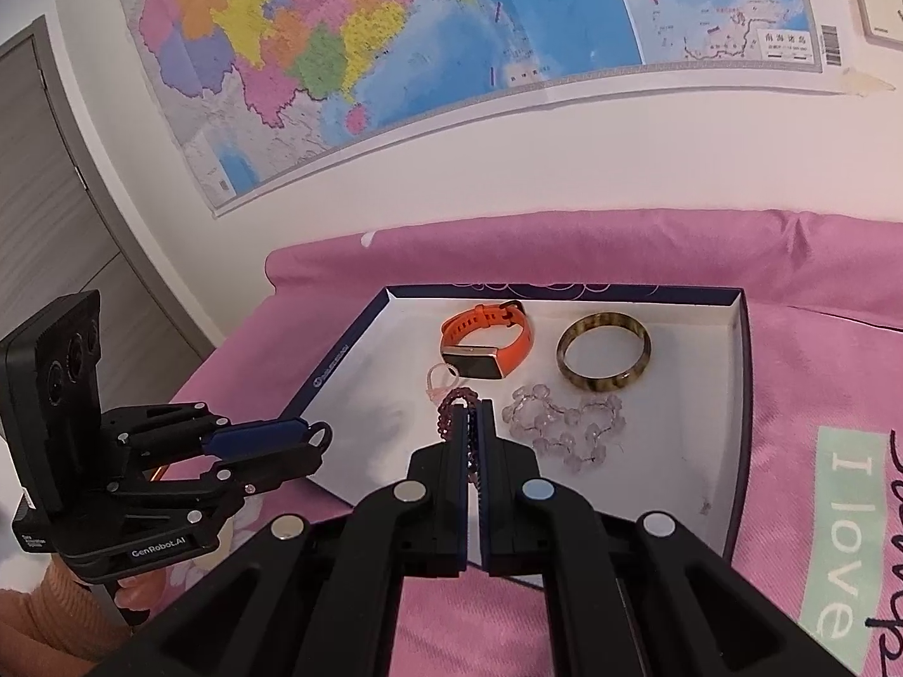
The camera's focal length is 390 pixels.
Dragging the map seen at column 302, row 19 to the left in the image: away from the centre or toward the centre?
away from the centre
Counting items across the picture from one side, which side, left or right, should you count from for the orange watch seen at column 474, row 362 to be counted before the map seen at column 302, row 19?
right
